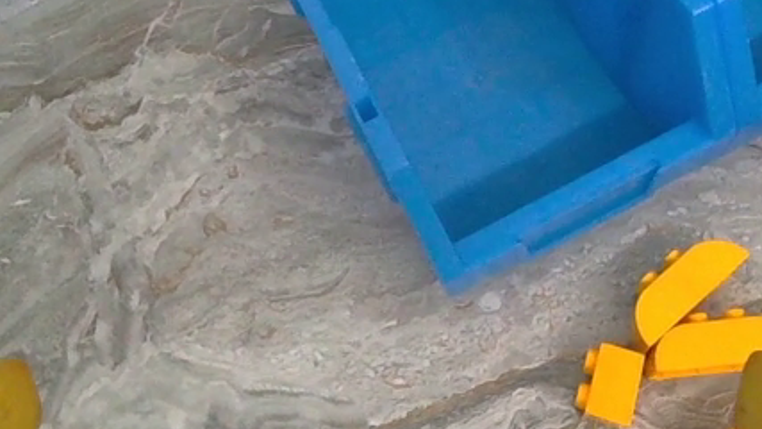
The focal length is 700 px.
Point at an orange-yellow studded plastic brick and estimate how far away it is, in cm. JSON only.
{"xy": [671, 292], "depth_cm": 31.7}
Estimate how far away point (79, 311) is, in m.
0.410
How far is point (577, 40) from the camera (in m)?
0.415
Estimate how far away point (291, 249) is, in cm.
39.9
